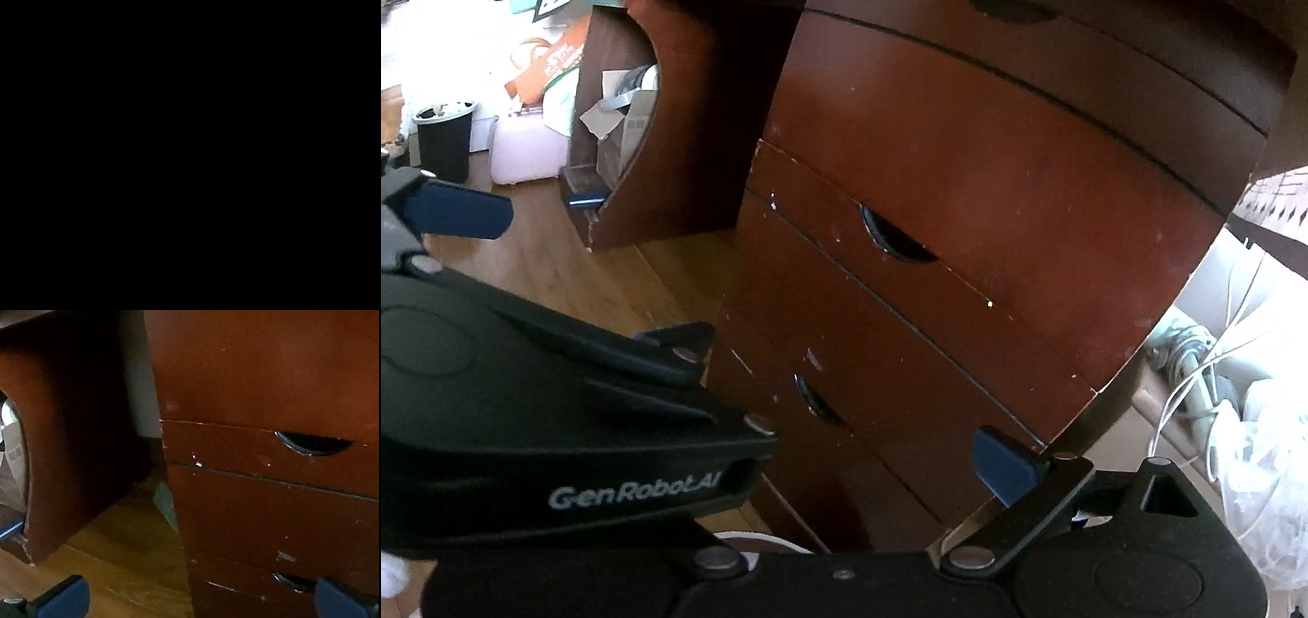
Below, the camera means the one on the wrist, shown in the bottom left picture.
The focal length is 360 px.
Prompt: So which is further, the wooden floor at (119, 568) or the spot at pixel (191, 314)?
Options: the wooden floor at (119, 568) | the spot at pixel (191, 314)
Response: the wooden floor at (119, 568)

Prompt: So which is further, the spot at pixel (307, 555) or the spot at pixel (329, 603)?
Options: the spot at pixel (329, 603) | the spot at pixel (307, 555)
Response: the spot at pixel (307, 555)

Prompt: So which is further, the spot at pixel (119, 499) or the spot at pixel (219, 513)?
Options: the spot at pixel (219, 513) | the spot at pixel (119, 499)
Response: the spot at pixel (119, 499)

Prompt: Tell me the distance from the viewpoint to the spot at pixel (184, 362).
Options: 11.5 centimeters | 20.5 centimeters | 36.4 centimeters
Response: 36.4 centimeters

